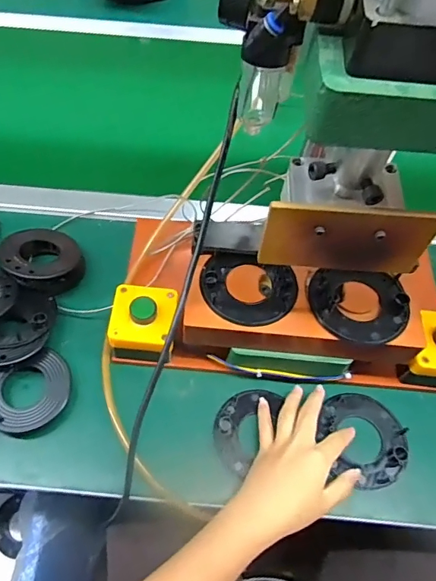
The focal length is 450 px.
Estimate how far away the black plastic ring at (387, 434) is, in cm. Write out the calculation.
Endpoints: (361, 394), (361, 490)
Real size: about 10.0 cm
Apparent size = 490 - 394 = 96 px
Depth = focal length * real size / apparent size = 450 * 10.0 / 96 = 46.9 cm
